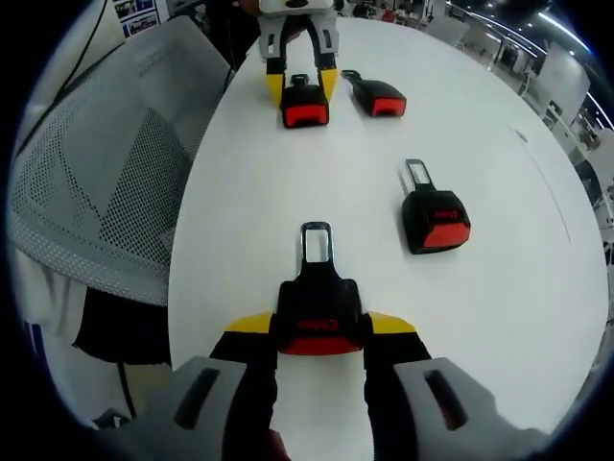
Would the point at (370,205) be more than 10 inches from the camera in this shot? True or false?
Answer: false
What depth would a depth sensor at the camera report for the point at (432,224) (inches)? Answer in a sentence.
Answer: Looking through the camera, the point at (432,224) is about 5.0 inches away.
Is it the point at (307,392) or the point at (357,213) that's farther from the camera? Answer in a sentence.
Answer: As for the point at (307,392) and the point at (357,213), the farther away is the point at (357,213).
what depth is the point at (464,282) at
Report lengths in inches. Answer in a sentence.
Answer: The estimated depth of the point at (464,282) from the camera is 5.3 inches.
depth of the point at (181,260)
Report lengths in inches. Tell me briefly.
Answer: The point at (181,260) is at a depth of 5.7 inches.
The point at (185,221) is how far from the camera (inches)? Use a full sentence.
Answer: The distance from the camera to the point at (185,221) comes out to 6.4 inches.
Measure the straight-line distance from the point at (307,392) to the point at (181,260). Report lengths in inches. Answer in a sentence.
Answer: The vector from the point at (307,392) to the point at (181,260) has a length of 5.6 inches.
